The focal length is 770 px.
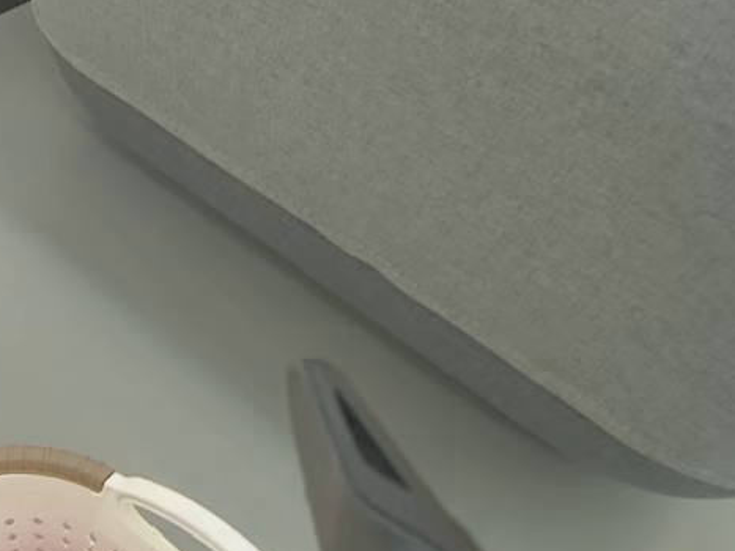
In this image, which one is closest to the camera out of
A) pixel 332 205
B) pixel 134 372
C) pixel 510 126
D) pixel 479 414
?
pixel 510 126

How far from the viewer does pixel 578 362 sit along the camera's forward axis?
1.442 feet

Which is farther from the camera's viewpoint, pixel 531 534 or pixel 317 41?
pixel 531 534

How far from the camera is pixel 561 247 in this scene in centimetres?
40.3

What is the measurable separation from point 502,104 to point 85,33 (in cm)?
29.2

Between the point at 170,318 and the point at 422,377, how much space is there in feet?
0.634

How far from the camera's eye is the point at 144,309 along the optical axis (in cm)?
56.4

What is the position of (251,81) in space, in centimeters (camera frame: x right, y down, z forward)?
(-6.6, -11.2, 44.6)

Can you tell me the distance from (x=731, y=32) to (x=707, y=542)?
380 mm

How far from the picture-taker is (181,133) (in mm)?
511

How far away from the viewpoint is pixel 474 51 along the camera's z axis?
37.5cm

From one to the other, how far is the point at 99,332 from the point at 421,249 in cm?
24.4

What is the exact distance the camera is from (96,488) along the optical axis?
0.300m

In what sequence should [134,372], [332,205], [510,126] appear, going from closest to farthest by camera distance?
[510,126], [332,205], [134,372]

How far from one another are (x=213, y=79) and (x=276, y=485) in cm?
26.5

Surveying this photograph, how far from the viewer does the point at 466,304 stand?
1.502 ft

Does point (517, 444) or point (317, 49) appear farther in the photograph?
point (517, 444)

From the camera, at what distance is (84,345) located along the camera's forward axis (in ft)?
1.733

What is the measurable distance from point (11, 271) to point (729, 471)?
18.70 inches

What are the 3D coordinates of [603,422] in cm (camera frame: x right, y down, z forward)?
(12.4, 8.1, 45.7)

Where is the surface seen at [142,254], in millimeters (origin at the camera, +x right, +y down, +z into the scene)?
(-178, -19, 597)

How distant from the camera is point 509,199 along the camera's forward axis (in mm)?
402

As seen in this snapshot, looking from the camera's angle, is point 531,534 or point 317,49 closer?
point 317,49
